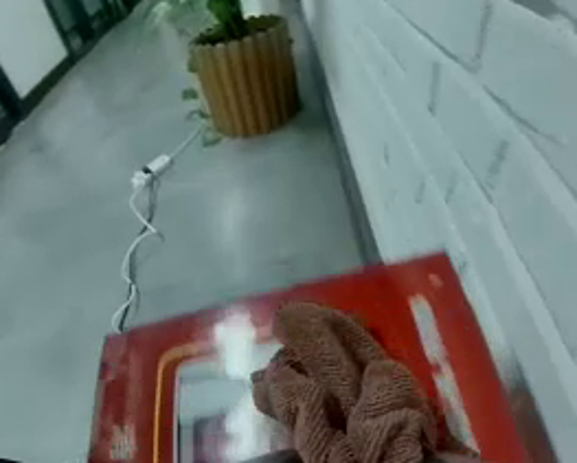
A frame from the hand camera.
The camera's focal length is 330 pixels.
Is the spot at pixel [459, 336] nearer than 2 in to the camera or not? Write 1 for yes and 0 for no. 0
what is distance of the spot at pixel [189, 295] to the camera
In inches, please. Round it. 35 in.
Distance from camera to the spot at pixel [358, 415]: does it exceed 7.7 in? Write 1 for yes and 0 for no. 0
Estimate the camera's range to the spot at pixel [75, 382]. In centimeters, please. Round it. 82 cm.
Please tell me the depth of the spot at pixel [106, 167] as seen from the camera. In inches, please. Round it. 60 in.
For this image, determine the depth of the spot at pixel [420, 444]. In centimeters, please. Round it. 8 cm.
